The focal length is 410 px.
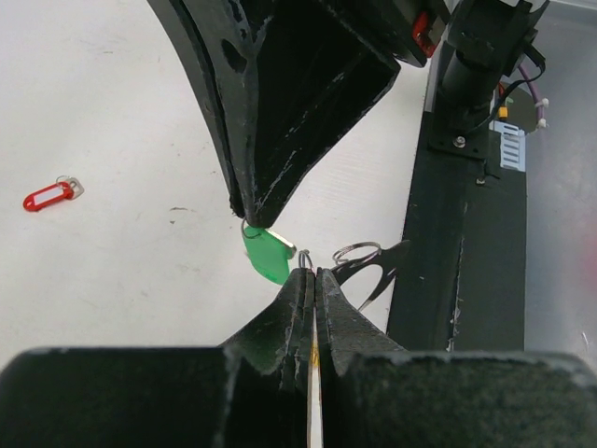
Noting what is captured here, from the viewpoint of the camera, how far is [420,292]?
386 mm

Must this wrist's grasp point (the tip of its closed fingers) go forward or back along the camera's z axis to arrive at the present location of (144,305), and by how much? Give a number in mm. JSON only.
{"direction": "forward", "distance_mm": 230}

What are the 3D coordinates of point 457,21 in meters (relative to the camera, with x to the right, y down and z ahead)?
(0.161, -0.204, 0.400)

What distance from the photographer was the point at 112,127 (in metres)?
0.471

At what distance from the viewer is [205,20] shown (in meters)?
0.102

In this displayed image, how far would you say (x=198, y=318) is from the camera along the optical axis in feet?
1.223

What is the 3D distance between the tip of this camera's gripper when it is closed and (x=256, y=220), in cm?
3.2

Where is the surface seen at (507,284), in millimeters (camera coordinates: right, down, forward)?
(209, 60, 390)

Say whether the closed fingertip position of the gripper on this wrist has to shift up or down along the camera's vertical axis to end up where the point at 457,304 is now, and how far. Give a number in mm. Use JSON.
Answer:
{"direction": "down", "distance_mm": 57}

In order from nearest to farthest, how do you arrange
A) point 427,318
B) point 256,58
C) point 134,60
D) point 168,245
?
1. point 256,58
2. point 427,318
3. point 168,245
4. point 134,60

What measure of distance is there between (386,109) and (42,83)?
0.417 m

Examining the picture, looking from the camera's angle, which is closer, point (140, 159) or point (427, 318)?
point (427, 318)

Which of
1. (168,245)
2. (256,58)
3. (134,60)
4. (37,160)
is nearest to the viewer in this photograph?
(256,58)

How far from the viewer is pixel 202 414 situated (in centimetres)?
3.1

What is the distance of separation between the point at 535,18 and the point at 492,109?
0.359 feet

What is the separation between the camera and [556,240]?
415 mm

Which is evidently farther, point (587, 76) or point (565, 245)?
point (587, 76)

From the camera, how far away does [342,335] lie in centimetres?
8.4

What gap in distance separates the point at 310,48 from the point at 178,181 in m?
0.346

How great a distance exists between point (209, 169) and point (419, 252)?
24.0 cm

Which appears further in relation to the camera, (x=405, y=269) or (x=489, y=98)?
(x=489, y=98)

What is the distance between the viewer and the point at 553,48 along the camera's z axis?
1.830 feet

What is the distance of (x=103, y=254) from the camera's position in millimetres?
402

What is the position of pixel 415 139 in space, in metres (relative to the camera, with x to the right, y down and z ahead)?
(0.139, -0.100, 0.475)

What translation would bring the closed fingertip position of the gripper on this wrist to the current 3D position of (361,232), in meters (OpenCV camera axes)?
(0.059, -0.011, 0.265)

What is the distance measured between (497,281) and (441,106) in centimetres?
22.2

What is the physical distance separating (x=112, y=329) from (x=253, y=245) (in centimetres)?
25.3
